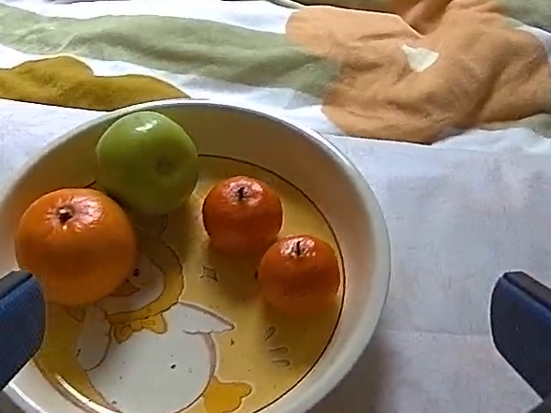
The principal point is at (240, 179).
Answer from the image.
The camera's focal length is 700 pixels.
In the camera's frame, with x right, y down, z forward, what is the (x, y, z) position of the green apple in mm?
-57, 21, 341
